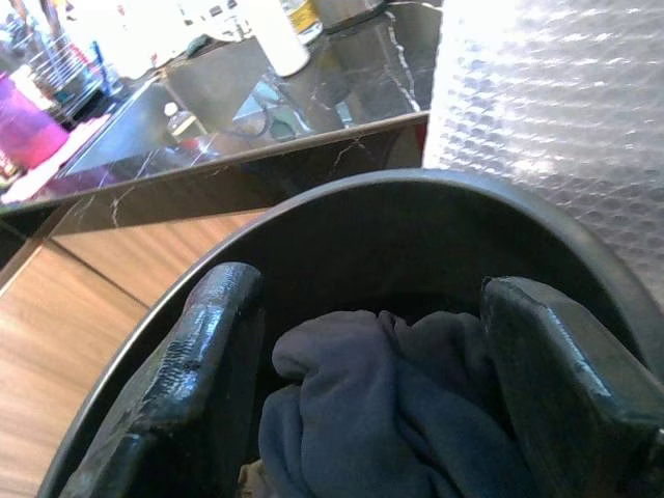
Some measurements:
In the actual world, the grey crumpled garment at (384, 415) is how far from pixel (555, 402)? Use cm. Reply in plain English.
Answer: The real-world distance between the grey crumpled garment at (384, 415) and pixel (555, 402) is approximately 12.2 cm.
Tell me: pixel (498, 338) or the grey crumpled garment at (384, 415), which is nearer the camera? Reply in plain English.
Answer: Between pixel (498, 338) and the grey crumpled garment at (384, 415), the lens is nearest to pixel (498, 338).
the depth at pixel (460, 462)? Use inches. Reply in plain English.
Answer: From where the picture was taken, pixel (460, 462) is about 6.4 in away.
